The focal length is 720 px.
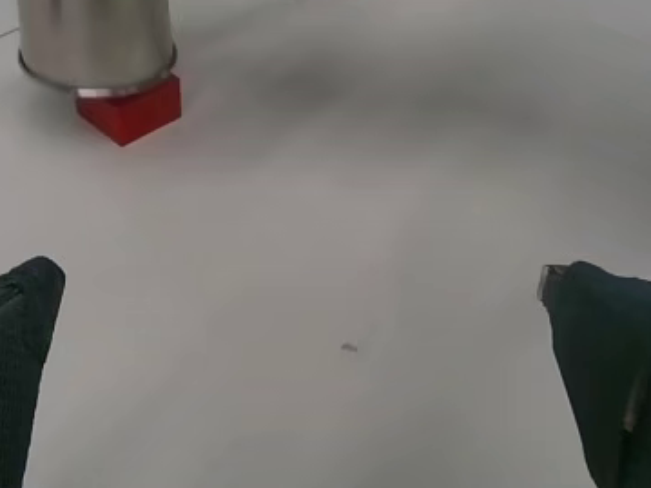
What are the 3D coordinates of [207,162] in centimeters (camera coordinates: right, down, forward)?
(-4.6, -3.1, 27.2)

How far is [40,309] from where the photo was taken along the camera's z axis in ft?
0.300

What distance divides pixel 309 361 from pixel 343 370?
0.033 ft

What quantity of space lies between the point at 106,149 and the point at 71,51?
0.042 meters

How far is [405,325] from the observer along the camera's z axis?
0.220 m

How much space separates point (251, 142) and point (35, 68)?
3.42 inches

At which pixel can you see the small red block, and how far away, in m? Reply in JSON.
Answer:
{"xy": [129, 111], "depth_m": 0.267}

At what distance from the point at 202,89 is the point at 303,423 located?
0.168 meters

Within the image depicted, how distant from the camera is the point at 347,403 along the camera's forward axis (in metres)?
0.196

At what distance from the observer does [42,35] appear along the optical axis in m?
0.245

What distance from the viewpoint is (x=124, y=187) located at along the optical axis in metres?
0.259

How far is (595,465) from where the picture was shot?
0.297 ft

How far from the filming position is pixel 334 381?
0.203 meters

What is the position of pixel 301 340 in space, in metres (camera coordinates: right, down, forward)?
(-0.007, 0.029, 0.214)

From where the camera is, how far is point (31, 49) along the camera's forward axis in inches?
9.95
